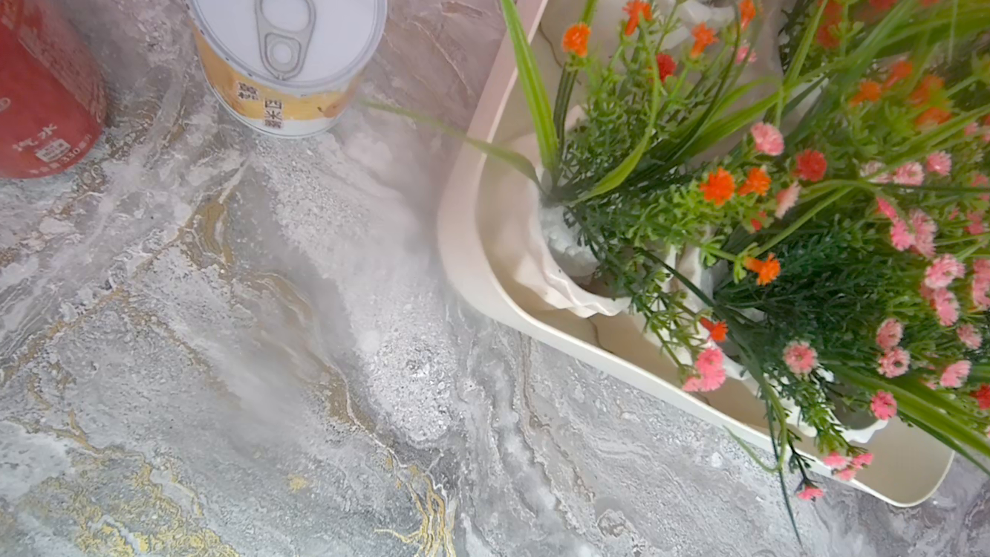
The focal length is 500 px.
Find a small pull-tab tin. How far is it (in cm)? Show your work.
Position in the image: (281, 41)
Opposite edges: (258, 29), (313, 29)
Apparent size = 313 - 258 = 55 px
Physical size ≈ 2.0 cm
Distance = focal length * physical size / apparent size = 500 * 2.0 / 55 = 18.2 cm
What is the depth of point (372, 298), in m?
0.26
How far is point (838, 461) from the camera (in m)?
0.18
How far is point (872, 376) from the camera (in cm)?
19.4
